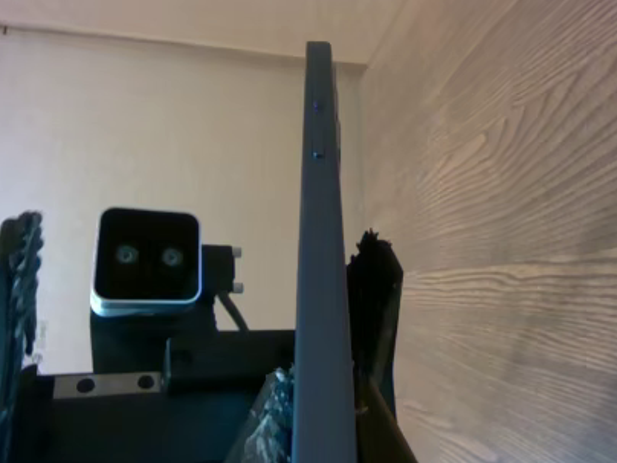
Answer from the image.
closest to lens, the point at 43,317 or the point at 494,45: point at 494,45
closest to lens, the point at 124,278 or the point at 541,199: point at 124,278
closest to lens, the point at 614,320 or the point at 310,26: point at 614,320
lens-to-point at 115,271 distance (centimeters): 20.3
